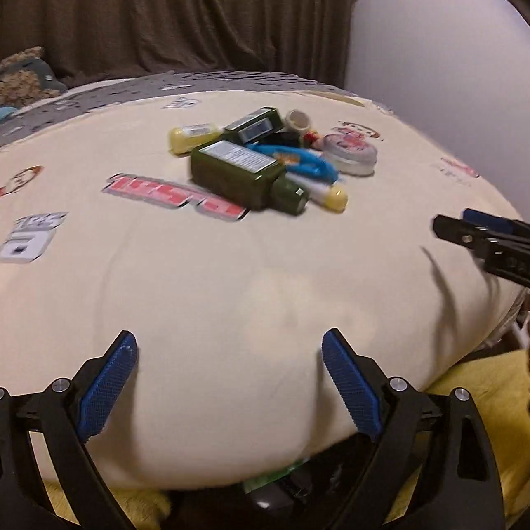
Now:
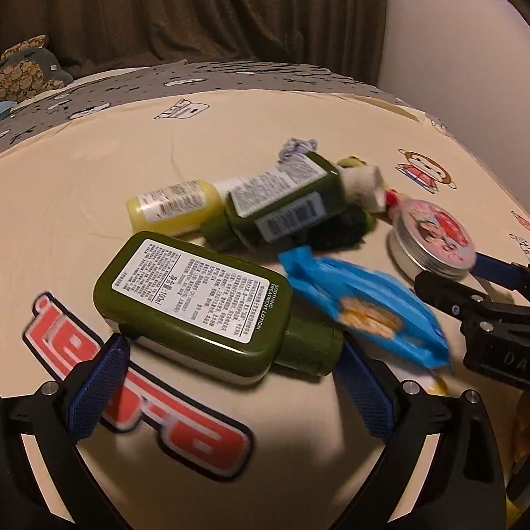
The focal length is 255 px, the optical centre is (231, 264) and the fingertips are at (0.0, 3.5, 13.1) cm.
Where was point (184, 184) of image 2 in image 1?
[201, 124]
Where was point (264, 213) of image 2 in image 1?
[241, 128]
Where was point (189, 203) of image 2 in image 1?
[204, 130]
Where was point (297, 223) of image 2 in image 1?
[259, 132]
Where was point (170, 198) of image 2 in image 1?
[195, 128]
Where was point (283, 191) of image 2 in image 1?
[250, 119]
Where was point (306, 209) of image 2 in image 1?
[262, 125]
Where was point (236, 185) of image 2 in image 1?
[227, 126]
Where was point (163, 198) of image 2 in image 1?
[192, 128]
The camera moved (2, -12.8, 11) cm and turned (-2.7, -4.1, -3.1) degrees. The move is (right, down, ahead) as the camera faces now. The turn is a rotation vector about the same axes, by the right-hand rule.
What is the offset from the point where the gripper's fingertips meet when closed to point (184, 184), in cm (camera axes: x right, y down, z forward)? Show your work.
Match in image 1: (201, 124)
Lens distortion: too large to triangulate
Depth ~ 14.8 cm
Right of the camera ~ -2.8 cm
Down from the camera ~ -4.9 cm
From the fingertips = (right, down, depth) - fingertips = (-2.8, -4.9, 14.8) - (0.0, 3.5, 13.1) = (-2.8, -8.4, 1.7) cm
Between the fingers? no
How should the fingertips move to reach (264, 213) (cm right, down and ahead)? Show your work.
Match in image 1: (241, 128)
Lens distortion: too large to triangulate
Depth ~ 12.2 cm
Right of the camera = (x - centre x) * depth / focal length = (264 - 231) * 12.2 / 255 = 1.6 cm
Down from the camera = (y - centre y) * depth / focal length = (213 - 264) * 12.2 / 255 = -2.4 cm
From the fingertips = (right, down, depth) - fingertips = (1.6, -2.4, 12.2) - (0.0, 3.5, 13.1) = (1.6, -5.9, -0.9) cm
Between the fingers? no
